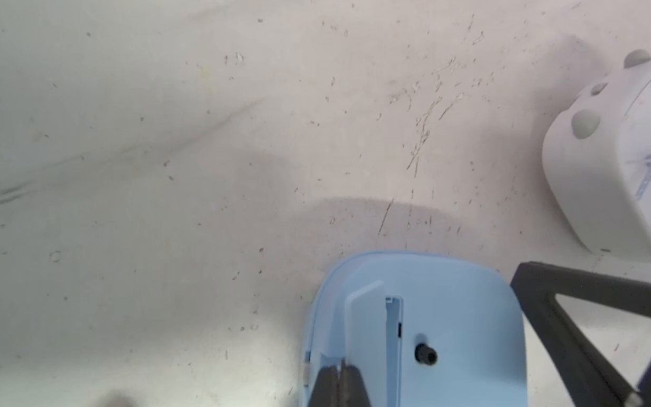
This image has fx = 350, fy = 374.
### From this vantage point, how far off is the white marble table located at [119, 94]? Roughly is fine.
0.16 meters

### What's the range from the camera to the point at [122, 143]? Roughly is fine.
0.16 meters

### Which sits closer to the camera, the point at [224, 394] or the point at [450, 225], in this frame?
the point at [224, 394]

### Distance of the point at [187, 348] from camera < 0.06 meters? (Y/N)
N

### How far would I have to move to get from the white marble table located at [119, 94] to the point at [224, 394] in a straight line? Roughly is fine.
0.13 meters

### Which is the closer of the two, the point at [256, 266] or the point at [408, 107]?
the point at [256, 266]

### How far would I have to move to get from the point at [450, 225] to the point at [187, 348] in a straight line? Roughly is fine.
0.14 meters

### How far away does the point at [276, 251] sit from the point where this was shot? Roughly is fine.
0.17 meters

